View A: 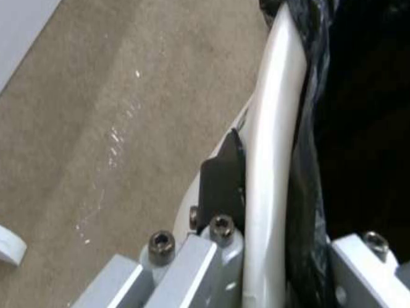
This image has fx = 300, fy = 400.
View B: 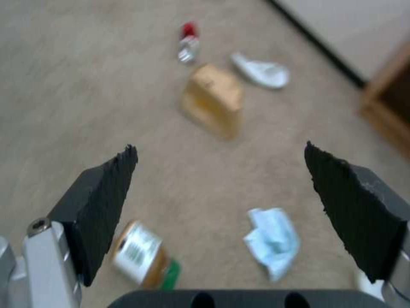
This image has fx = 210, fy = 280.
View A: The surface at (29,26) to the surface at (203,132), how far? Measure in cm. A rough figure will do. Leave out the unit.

37

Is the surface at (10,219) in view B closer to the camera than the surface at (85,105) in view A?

yes

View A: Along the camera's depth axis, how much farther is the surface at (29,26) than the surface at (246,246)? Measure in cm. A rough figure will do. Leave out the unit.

48

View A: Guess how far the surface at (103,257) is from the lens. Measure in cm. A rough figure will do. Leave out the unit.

52

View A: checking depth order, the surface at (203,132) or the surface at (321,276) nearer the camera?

surface at (321,276)

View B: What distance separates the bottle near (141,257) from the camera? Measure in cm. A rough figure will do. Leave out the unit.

30

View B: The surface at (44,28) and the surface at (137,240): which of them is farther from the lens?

surface at (44,28)

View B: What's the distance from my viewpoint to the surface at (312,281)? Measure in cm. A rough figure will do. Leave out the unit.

45

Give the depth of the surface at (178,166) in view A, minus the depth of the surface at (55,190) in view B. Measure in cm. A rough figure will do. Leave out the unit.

28

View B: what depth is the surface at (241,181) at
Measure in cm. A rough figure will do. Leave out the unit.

53

